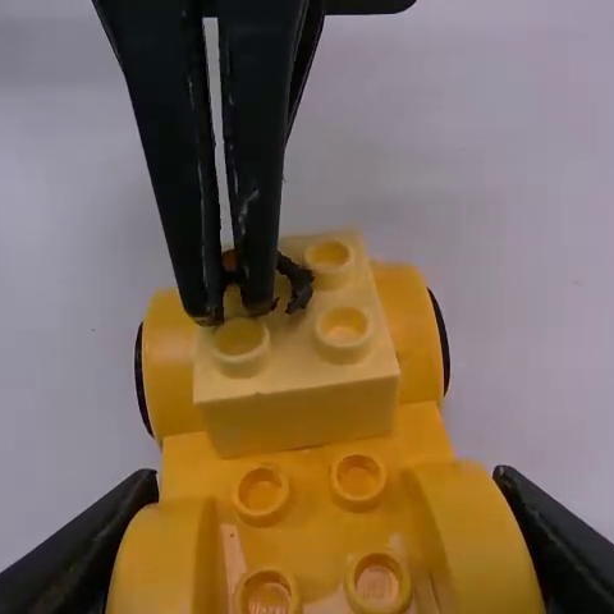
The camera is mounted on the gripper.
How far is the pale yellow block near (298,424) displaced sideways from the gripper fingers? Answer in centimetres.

Left by 0.5 cm.

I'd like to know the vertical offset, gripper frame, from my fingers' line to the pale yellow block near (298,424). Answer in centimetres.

Up by 1.9 cm.

